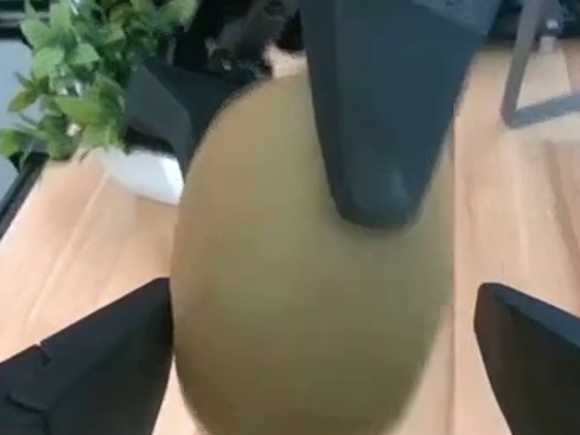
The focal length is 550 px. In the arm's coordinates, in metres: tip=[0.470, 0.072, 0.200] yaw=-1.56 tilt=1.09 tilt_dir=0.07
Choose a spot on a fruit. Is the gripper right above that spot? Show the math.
Fruit: at (309, 287)
Going straight down, the gripper lands at: (340, 301)
Offset right in the image: about -0.004 m
Offset up in the image: about -0.013 m, after correcting for the viewing angle (in raw pixels, the point is above the landing spot)
Image right, in the arm's axes = (cos(yaw), sin(yaw)) = (cos(-1.56), sin(-1.56)) = (0.011, -1.000)
Image up, in the arm's axes = (-sin(yaw), cos(yaw)) = (1.000, 0.011)
Move = offset right * image right + offset up * image up = -0.004 * (0.011, -1.000) + (-0.013) * (1.000, 0.011) = (-0.013, 0.004) m
Goal = tip + move = (0.470, 0.072) + (-0.013, 0.004) = (0.457, 0.076) m
Distance to move = sqrt((-0.013)^2 + 0.004^2) = 0.014 m
Lined up (within 0.02 m)? 0.014 < 0.02, so yes
